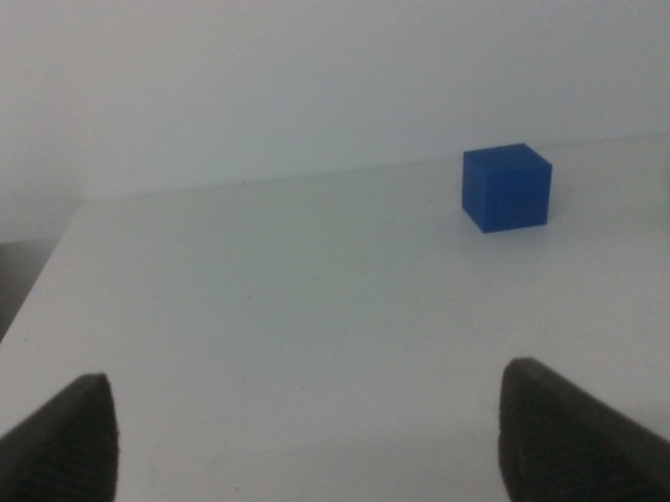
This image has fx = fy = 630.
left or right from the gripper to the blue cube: right
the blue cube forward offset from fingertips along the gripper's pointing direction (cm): 37
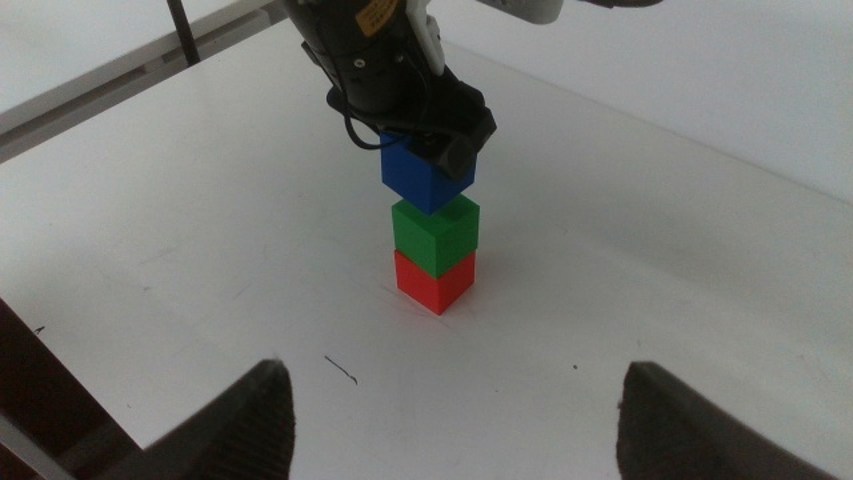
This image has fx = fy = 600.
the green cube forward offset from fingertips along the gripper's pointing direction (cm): 32
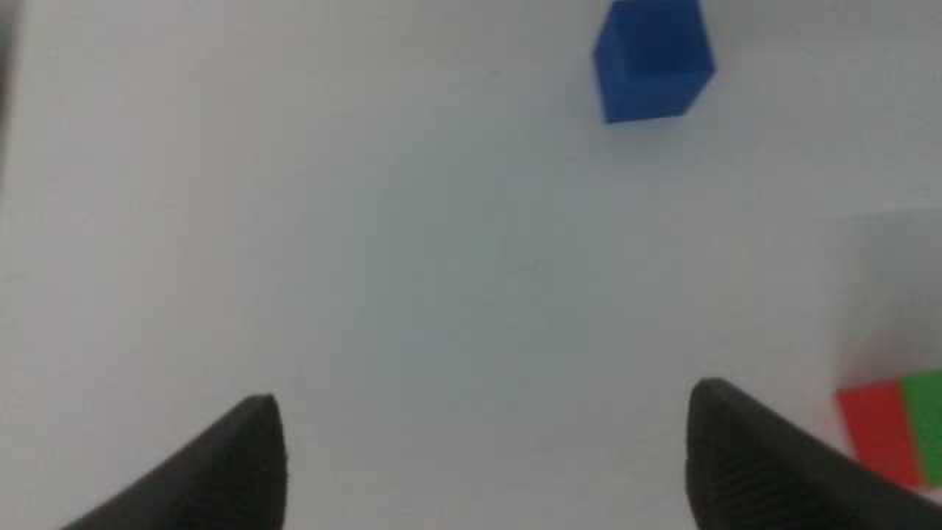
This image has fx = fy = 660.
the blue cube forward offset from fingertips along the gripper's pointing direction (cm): 29
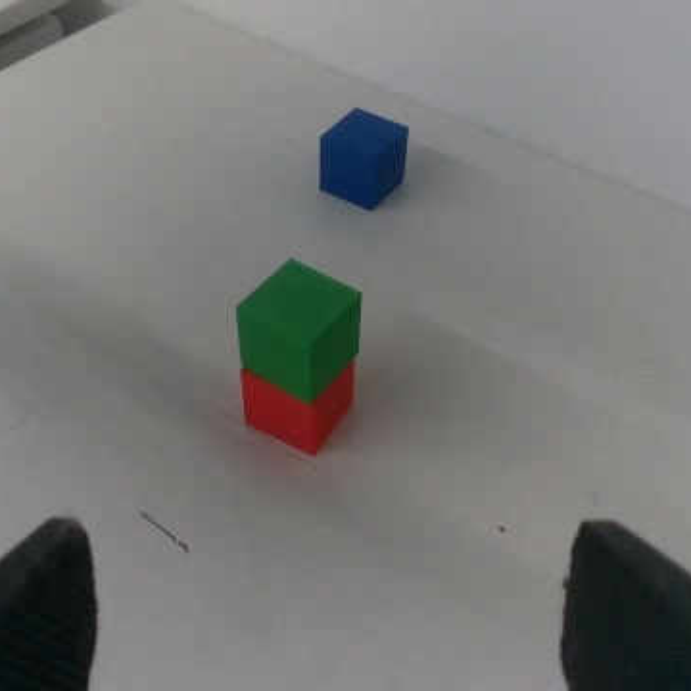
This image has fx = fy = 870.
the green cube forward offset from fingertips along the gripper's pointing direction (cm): 34
